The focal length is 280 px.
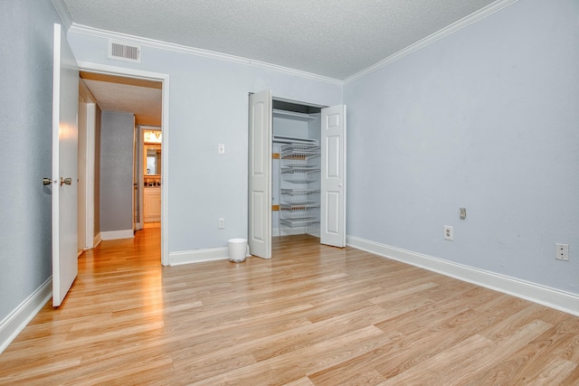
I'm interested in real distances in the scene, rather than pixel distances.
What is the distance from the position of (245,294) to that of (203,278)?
0.60 meters

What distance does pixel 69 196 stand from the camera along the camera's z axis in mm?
2256

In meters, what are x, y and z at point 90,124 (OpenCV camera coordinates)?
(-2.96, -1.02, 4.12)

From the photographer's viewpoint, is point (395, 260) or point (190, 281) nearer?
point (190, 281)

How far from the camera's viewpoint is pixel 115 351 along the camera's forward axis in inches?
58.6

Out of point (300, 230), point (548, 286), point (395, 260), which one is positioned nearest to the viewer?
point (548, 286)

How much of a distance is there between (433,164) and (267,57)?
2317 millimetres

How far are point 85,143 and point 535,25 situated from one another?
521 centimetres

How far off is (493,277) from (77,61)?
14.3ft

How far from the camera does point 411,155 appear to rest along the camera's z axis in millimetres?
3193

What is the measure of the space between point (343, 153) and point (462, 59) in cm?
170

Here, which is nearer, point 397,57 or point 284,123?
point 397,57

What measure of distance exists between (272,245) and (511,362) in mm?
3131

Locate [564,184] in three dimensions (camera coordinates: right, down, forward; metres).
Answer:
(1.99, -0.06, 2.01)

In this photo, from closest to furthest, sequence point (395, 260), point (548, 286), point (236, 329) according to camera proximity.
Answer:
point (236, 329)
point (548, 286)
point (395, 260)

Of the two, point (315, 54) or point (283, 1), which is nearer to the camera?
point (283, 1)

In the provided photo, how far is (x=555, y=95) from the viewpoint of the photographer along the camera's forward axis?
2055mm

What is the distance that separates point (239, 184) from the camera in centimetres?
349

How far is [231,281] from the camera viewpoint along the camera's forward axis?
2.59 metres

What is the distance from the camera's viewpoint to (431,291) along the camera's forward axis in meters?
2.35

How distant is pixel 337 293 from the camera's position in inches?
90.6

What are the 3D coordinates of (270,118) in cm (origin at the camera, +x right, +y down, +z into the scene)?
(-23, -88, 331)

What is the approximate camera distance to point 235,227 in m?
3.48
